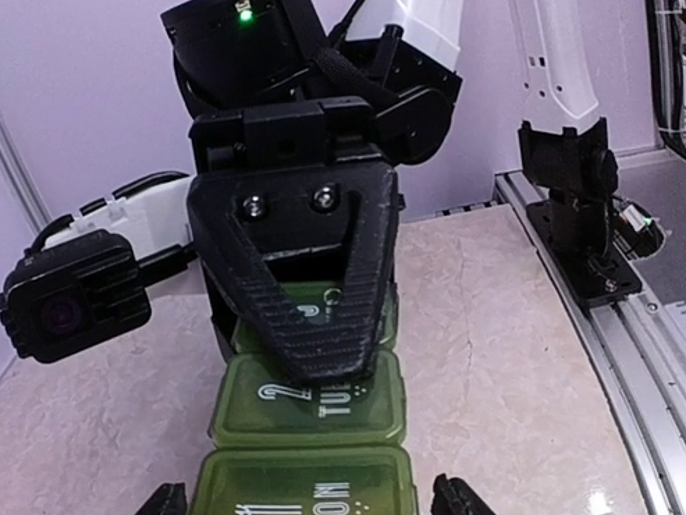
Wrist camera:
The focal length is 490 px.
**Please compute the straight-line distance between pixel (210, 265) and pixel (333, 448).
(A) 0.064 metres
(B) 0.033 metres
(C) 0.125 metres
(D) 0.243 metres**
(A)

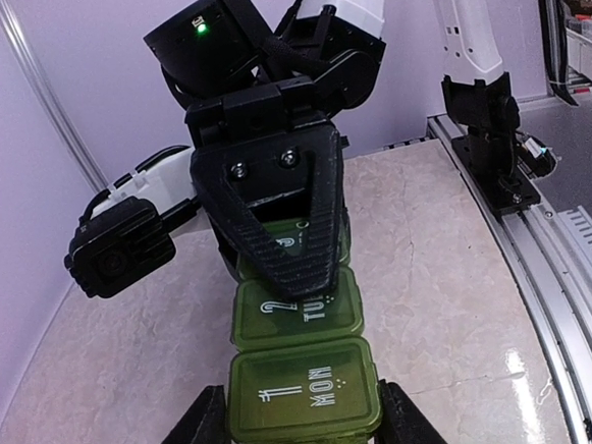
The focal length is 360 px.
**Please compute the straight-line distance between pixel (36, 379) and pixel (517, 179).
(A) 0.455 metres
(B) 0.760 metres
(C) 1.271 metres
(D) 2.126 metres**
(B)

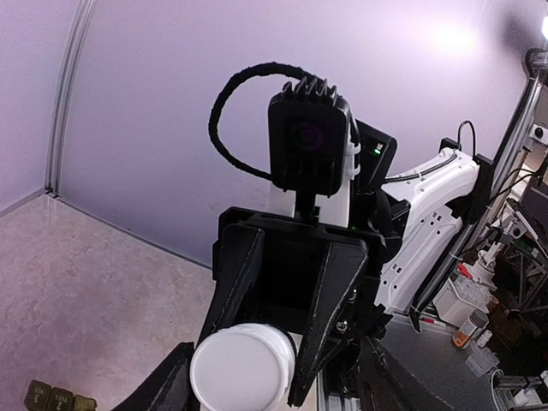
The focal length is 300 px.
**Please compute the straight-line distance between pixel (288, 175) and pixel (169, 348).
(A) 0.108 metres
(B) 0.390 metres
(C) 0.205 metres**
(B)

